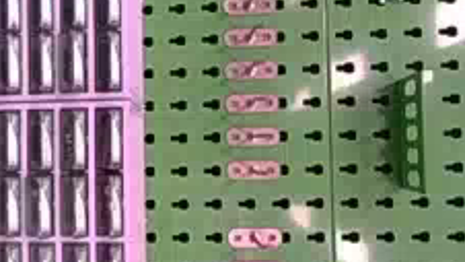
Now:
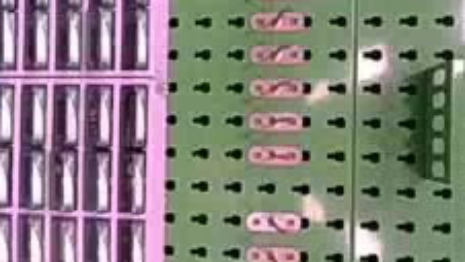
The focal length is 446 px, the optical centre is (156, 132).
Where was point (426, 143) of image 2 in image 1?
[401, 152]
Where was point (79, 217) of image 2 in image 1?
[57, 242]
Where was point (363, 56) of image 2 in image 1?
[336, 69]
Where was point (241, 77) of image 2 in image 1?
[217, 94]
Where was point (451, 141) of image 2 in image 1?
[425, 150]
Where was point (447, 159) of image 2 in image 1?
[422, 168]
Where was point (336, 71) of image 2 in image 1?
[310, 84]
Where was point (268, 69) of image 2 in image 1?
[243, 85]
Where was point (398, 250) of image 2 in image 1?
[379, 261]
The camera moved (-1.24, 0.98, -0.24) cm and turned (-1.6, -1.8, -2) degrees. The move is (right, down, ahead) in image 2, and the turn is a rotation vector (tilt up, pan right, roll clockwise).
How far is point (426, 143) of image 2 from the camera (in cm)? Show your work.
Same point in image 1: (401, 152)
Lens distortion: small
With the camera's turn undone = (401, 152) rotated by (1.6, 1.8, 2) degrees = (419, 149)
Shift in x = 419 - 426 = -7 px, too small to triangulate
Depth ≈ 62.2 cm
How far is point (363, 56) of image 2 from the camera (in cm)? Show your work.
Same point in image 1: (336, 69)
Lens distortion: small
With the camera's turn undone = (336, 69) rotated by (1.6, 1.8, 2) degrees = (356, 62)
Shift in x = 356 - 363 = -7 px, too small to triangulate
Depth ≈ 65.2 cm
